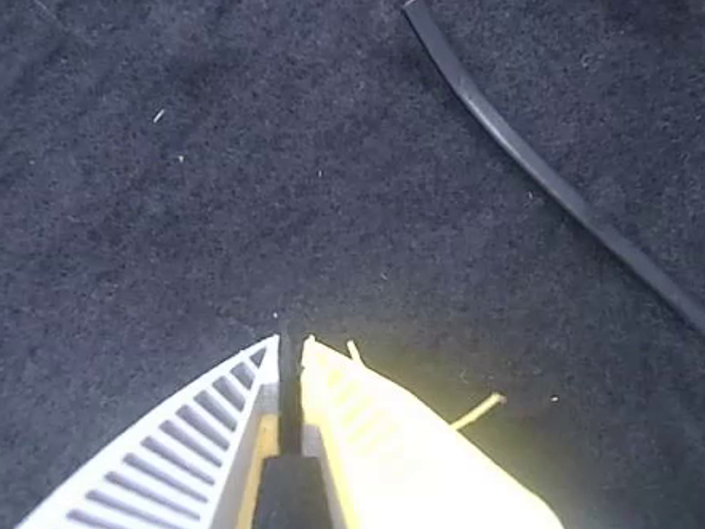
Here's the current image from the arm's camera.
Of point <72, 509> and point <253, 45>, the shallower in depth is point <72, 509>.
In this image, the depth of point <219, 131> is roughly 0.143 m.
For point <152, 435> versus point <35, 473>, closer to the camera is point <152, 435>.
